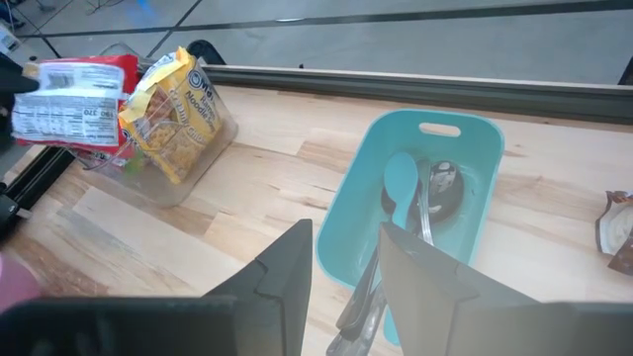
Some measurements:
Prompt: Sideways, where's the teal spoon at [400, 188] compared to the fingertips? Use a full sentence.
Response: The left/right gap between the gripper fingers and the teal spoon at [400, 188] measures 61 mm to the right.

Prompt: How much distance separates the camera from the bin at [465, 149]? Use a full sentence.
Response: The depth of the bin at [465, 149] is 271 mm.

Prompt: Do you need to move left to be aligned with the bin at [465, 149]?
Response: no

